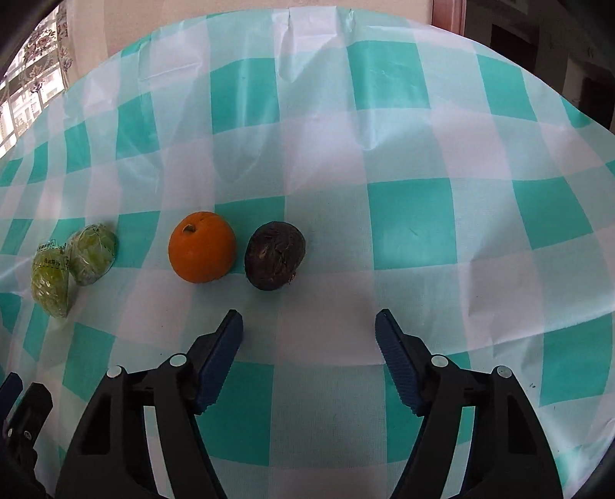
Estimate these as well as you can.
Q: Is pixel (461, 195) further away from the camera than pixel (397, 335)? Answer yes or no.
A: Yes.
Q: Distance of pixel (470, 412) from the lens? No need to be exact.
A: Maybe 9 cm.
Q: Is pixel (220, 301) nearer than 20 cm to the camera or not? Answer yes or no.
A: Yes.
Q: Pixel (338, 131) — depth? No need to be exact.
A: Close to 15 cm.
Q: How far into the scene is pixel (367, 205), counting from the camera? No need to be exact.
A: Somewhere near 14 cm.
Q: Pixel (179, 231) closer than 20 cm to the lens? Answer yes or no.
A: Yes.
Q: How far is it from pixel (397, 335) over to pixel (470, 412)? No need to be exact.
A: It comes to 8 cm.
